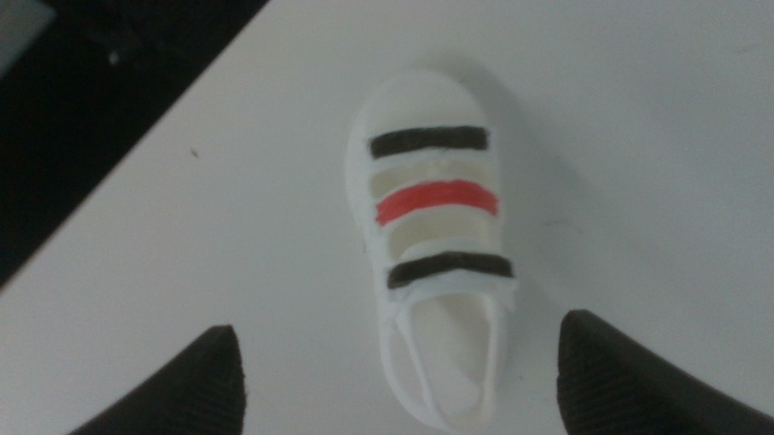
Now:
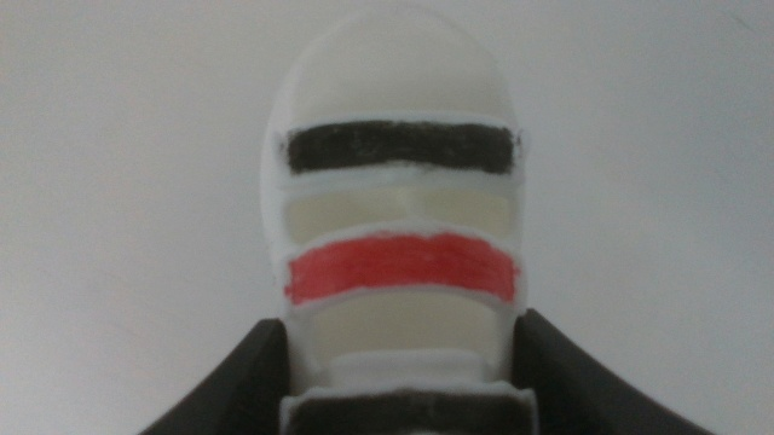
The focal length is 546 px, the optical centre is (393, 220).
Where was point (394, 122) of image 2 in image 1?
moved
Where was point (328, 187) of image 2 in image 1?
moved
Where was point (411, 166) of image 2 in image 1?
moved
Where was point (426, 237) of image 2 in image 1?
moved
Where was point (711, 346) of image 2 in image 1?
out of view
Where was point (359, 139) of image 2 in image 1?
moved
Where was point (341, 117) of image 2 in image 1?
moved
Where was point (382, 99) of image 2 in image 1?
moved
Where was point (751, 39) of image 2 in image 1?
out of view
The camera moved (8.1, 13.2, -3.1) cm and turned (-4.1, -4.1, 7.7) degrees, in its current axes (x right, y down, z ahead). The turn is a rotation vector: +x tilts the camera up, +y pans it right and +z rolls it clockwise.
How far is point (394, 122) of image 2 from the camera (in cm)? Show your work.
Match in image 1: it moved, so can't triangulate
Depth by eye ≈ 10.0 cm
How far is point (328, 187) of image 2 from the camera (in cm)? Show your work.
Match in image 1: it moved, so can't triangulate
Depth by eye ≈ 10.1 cm
